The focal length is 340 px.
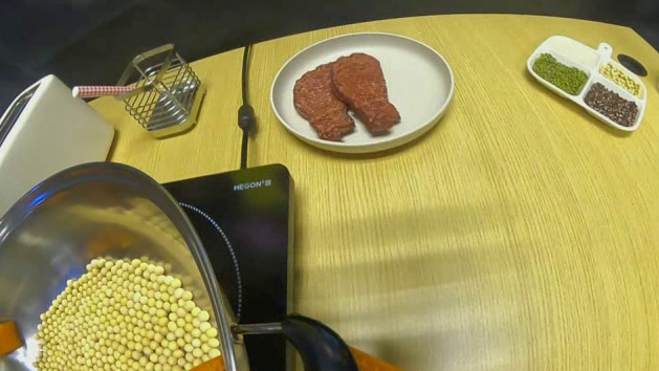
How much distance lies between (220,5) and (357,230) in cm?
44.8

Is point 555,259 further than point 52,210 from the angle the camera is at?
Yes

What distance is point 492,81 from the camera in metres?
0.361

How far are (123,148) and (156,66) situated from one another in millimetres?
147

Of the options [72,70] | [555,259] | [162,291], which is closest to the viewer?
[162,291]

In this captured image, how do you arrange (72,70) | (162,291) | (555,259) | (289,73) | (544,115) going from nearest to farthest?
(162,291)
(555,259)
(544,115)
(289,73)
(72,70)

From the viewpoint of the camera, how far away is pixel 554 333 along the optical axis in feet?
0.647

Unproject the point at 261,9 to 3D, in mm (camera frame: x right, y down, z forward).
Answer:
(-99, -322, 464)

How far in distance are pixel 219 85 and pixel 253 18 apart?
0.484ft

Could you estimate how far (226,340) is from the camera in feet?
0.318

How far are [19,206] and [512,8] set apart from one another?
711mm

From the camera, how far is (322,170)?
1.100ft

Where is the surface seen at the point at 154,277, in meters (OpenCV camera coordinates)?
(-0.110, 0.065, 0.184)

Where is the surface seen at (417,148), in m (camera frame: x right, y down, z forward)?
(0.089, -0.043, 0.329)

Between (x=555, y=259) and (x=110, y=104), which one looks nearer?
(x=555, y=259)

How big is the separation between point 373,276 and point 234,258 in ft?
0.375

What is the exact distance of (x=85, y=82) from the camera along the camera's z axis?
533mm

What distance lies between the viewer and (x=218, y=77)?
0.477 m

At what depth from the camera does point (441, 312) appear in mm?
235

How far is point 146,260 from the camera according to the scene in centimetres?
19.1

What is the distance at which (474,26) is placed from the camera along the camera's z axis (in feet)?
1.438

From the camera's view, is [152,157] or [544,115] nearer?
[544,115]

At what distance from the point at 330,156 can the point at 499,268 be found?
0.662ft
